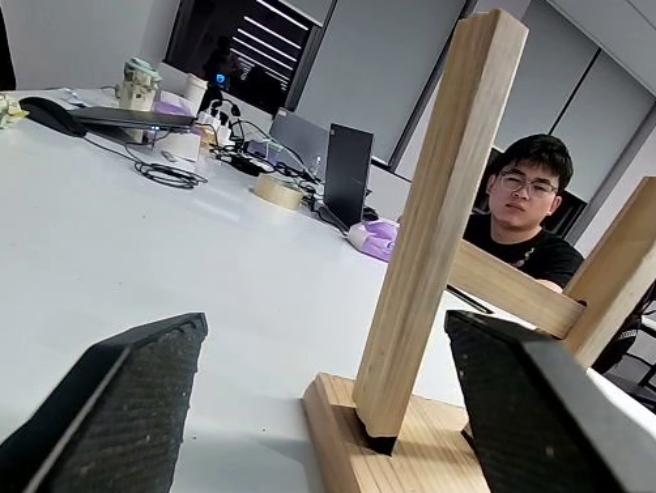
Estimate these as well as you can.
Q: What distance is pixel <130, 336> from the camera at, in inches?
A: I'd estimate 2.9 inches.
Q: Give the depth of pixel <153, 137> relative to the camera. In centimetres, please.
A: Maybe 88.7 centimetres.
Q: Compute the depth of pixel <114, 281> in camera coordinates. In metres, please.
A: I'd estimate 0.298 metres.
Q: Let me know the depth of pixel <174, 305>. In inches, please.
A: I'd say 12.0 inches.
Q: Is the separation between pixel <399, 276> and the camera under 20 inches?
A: yep
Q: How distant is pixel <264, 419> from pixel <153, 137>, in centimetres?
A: About 81.6 centimetres.
